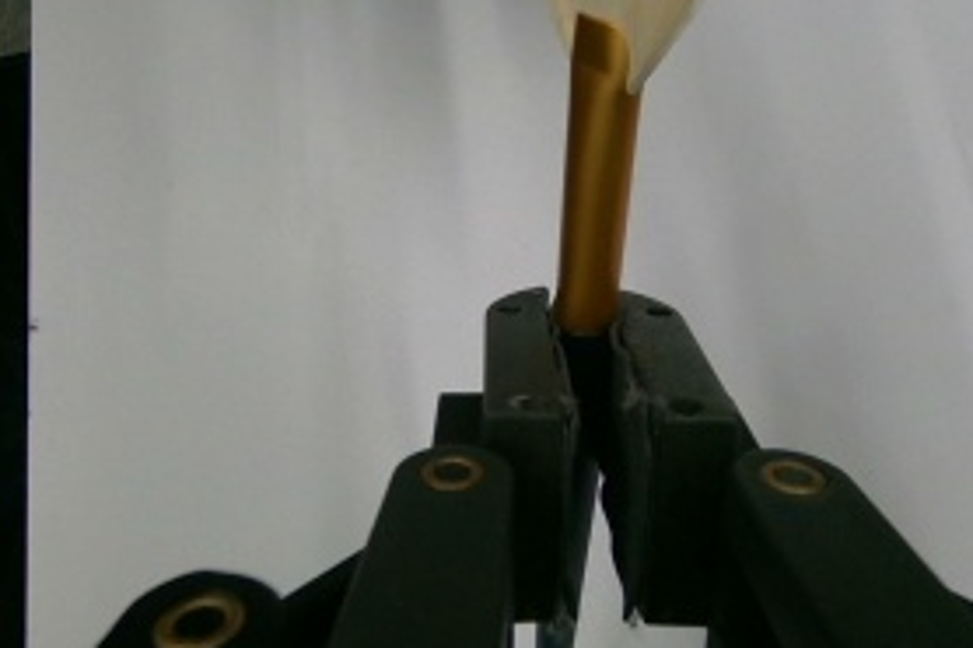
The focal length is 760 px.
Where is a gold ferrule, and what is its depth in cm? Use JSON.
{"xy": [600, 208], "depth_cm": 9.2}
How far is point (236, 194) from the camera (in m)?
0.236
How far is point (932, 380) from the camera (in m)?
0.211
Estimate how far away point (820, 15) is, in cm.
24.5
